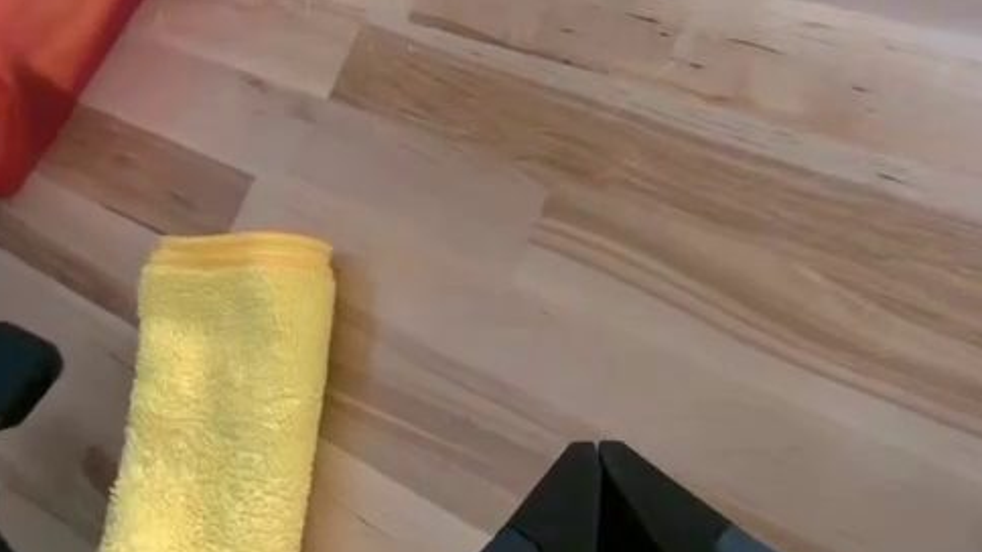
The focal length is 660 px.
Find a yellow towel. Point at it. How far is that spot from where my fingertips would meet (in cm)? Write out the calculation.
Where the fingertips would meet: pixel (603, 469), depth ≈ 10.9 cm
Yellow towel: pixel (199, 548), depth ≈ 24.4 cm
Forward = object depth − fingertip depth = 24.4 − 10.9 = 13.5 cm
Right of the fingertips ≈ -13.8 cm
Down from the fingertips ≈ 5.3 cm
Distance = √(forward² + right² + down²) = √(13.5² + (-13.8)² + 5.3²) = 20.0 cm
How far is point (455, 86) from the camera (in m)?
0.272
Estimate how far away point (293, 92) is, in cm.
29.8
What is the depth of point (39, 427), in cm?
31.5
